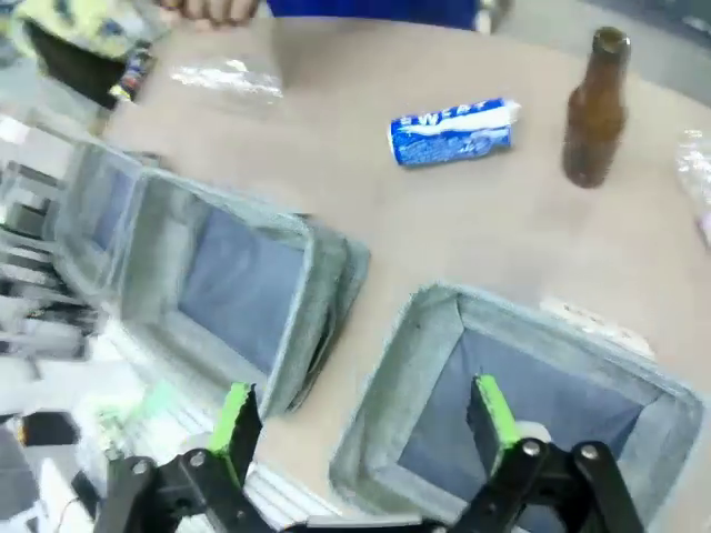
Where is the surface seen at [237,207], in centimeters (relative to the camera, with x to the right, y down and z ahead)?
(-12.0, -6.9, 39.1)

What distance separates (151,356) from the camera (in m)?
0.454

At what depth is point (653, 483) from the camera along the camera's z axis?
24.9cm

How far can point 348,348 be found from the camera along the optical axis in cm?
43.4

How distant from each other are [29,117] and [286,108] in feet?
5.721

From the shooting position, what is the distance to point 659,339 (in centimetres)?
30.3

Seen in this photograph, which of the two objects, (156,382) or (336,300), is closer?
(336,300)

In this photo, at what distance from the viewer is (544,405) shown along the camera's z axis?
1.099ft

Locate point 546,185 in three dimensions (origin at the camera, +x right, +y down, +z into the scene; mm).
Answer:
(195, -91, 373)

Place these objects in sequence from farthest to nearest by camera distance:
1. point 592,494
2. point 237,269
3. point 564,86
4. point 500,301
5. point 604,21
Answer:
1. point 604,21
2. point 237,269
3. point 564,86
4. point 500,301
5. point 592,494

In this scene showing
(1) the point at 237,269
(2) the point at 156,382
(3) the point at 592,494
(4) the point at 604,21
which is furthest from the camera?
(4) the point at 604,21

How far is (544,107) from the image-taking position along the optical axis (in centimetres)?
38.3

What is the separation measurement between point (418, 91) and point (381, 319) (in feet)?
0.901

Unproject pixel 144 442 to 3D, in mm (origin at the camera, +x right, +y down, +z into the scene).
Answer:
(-452, 360, 727)

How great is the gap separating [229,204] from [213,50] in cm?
42.9

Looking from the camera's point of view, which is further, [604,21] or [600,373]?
[604,21]

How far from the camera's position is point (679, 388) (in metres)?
0.229

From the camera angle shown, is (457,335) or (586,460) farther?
(457,335)

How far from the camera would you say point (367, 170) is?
459 mm

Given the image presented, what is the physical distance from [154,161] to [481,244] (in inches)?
20.75

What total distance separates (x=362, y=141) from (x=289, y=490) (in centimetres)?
54.0

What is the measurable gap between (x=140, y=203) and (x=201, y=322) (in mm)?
181

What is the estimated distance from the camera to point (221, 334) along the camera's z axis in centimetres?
50.2
